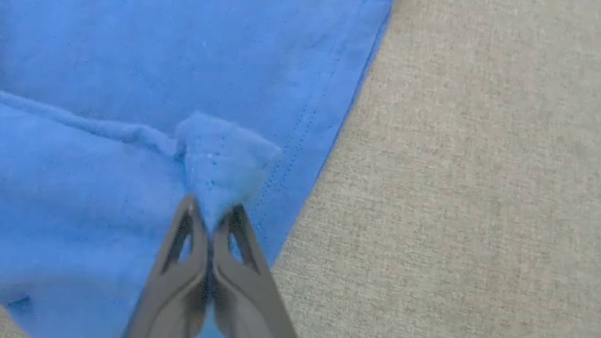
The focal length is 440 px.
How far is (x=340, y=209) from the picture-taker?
0.656ft

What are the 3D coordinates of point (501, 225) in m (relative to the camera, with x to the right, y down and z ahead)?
(0.088, 0.025, 0.218)

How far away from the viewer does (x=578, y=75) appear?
0.256 m

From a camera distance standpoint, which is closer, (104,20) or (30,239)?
(30,239)

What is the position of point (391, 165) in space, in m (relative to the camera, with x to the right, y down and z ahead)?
(0.040, -0.001, 0.211)

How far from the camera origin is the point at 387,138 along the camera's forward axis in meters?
0.214

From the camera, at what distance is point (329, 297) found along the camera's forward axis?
0.626ft

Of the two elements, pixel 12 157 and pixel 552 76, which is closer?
pixel 12 157

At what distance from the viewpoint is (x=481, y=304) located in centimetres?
20.7

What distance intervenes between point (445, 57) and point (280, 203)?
0.117m

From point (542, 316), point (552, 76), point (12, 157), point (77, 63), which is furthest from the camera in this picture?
point (552, 76)

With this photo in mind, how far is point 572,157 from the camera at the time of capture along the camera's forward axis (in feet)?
0.784

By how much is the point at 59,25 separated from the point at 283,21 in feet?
0.356

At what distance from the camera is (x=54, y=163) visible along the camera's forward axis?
12.6 cm

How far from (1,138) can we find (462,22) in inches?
8.90

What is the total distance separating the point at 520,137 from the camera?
23.4 cm

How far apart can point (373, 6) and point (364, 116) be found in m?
0.060

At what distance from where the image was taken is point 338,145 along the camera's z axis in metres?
0.207

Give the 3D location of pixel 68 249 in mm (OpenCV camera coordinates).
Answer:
(-78, 28, 136)

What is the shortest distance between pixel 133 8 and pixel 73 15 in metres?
0.029

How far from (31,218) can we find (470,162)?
190 mm

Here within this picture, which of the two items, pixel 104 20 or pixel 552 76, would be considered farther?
pixel 552 76

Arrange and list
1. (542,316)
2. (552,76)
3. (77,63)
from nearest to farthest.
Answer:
(77,63), (542,316), (552,76)
